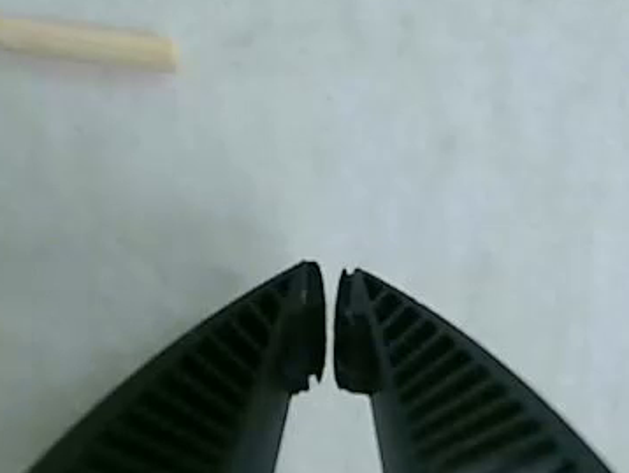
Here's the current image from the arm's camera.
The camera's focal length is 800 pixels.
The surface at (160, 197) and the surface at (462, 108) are 7.7 cm apart.
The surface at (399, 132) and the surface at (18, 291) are 9.2 cm apart.
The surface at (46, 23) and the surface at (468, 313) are 11.9 cm apart.
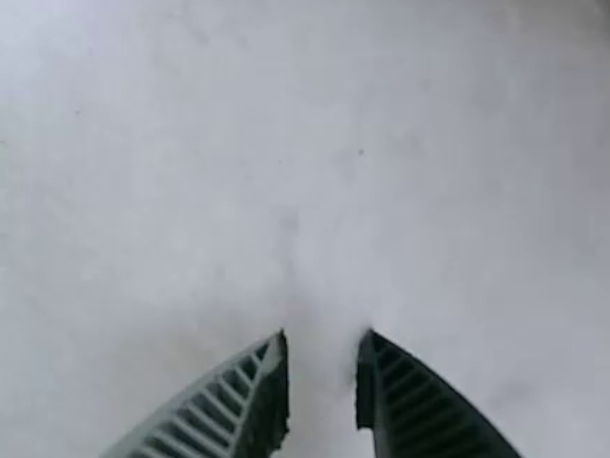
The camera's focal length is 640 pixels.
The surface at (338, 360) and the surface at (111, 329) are 6.0 cm apart.
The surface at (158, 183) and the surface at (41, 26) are 5.5 cm apart.
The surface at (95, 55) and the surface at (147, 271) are 6.0 cm apart.
